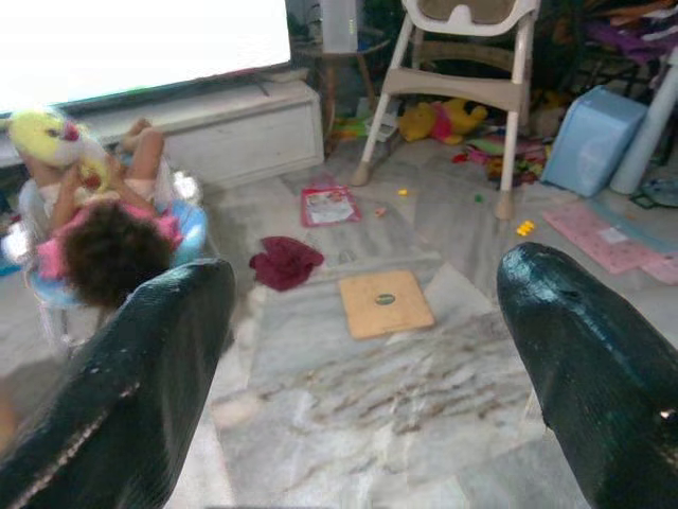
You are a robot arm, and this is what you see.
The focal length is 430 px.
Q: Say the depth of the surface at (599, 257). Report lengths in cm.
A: about 122.7 centimeters
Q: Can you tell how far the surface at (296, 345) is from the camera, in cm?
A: about 102.9 centimeters
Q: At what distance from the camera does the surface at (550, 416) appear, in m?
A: about 0.080 meters
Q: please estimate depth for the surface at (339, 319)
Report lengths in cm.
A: about 108.5 centimeters
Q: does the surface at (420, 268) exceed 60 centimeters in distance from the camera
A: yes
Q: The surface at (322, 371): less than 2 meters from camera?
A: yes
